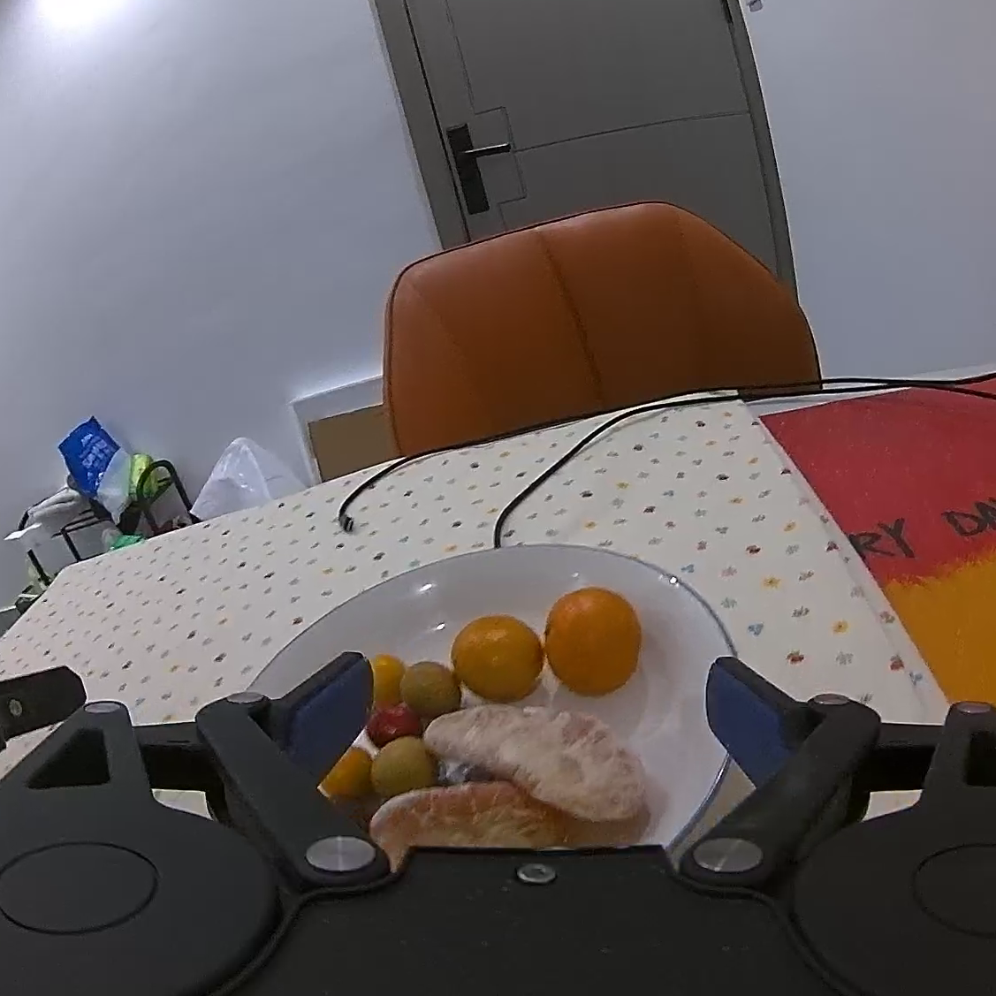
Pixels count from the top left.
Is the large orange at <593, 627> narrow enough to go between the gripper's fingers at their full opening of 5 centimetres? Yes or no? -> yes
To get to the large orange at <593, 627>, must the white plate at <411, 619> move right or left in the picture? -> right
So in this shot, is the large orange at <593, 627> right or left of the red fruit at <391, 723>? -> right
